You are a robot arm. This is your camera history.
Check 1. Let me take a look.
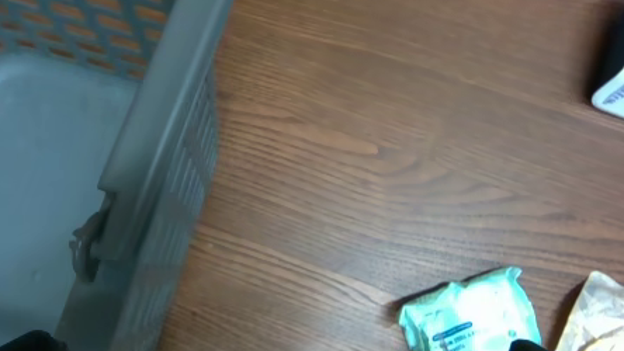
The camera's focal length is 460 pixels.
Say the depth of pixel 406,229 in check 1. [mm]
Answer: 409 mm
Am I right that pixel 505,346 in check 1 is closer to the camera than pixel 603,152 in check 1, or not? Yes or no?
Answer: yes
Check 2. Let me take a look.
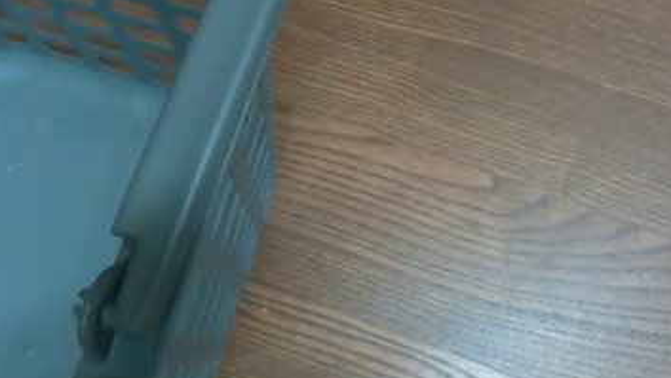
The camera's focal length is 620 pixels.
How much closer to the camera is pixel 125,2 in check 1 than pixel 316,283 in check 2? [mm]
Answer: 121 mm
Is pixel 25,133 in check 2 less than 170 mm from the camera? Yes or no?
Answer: no
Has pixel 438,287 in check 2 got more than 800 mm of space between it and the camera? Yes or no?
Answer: no
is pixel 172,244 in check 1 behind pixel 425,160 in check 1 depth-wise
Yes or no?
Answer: no
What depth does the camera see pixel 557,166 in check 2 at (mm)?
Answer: 414 mm
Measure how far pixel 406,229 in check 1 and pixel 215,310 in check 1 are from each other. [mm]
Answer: 182 mm
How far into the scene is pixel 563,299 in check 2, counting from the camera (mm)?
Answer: 390 mm
